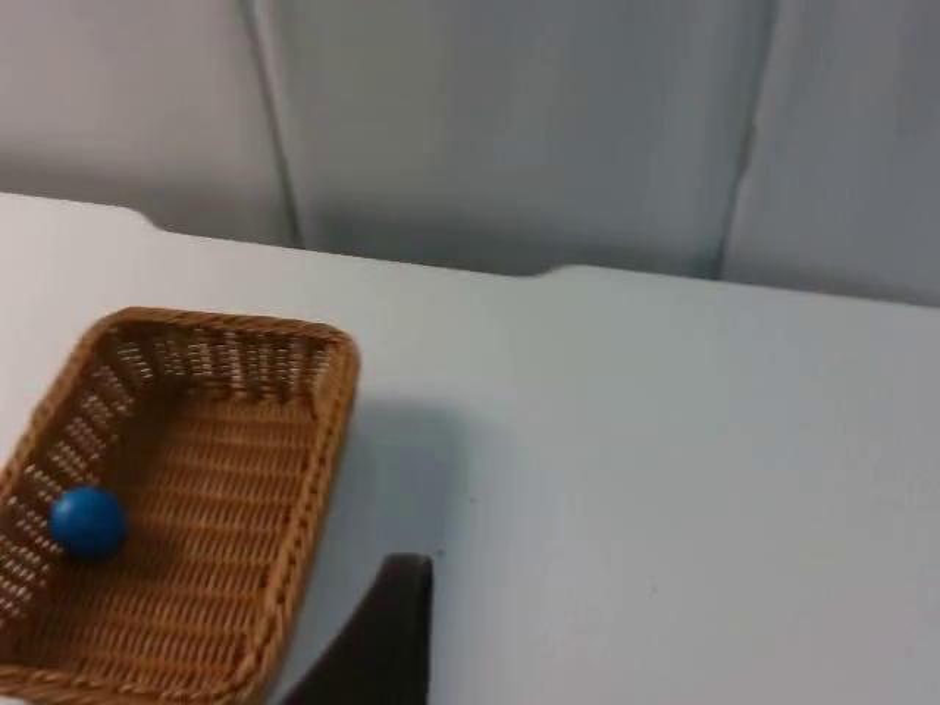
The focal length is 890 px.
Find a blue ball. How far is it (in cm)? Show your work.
Location: (85, 520)
Edges: (61, 496), (115, 550)
Size in the image = sqrt((115 - 61)^2 + (550 - 496)^2) = 76 px
Actual size ≈ 4.5 cm
Distance = focal length * actual size / size in the image = 890 * 4.5 / 76 = 52.7 cm
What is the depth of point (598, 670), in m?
0.529
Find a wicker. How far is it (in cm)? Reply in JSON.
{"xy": [207, 417], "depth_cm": 63.9}
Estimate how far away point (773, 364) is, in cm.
73.6
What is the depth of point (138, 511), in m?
0.577
